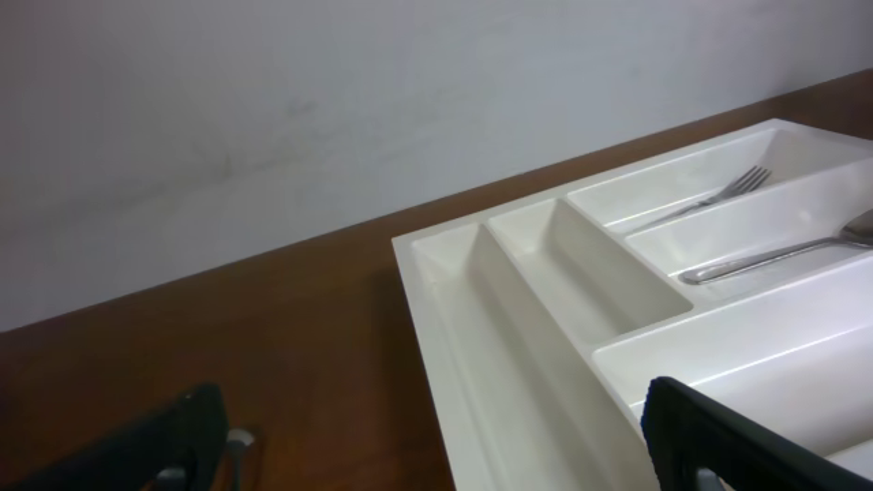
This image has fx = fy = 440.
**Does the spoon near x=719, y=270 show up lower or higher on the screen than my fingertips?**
higher

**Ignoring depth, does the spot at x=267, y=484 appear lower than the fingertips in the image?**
yes

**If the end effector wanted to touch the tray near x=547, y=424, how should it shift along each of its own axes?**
70 mm to the right, 154 mm down, 133 mm forward

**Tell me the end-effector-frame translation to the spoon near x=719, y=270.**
234 mm to the right, 107 mm down, 249 mm forward

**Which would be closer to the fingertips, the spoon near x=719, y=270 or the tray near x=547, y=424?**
the tray

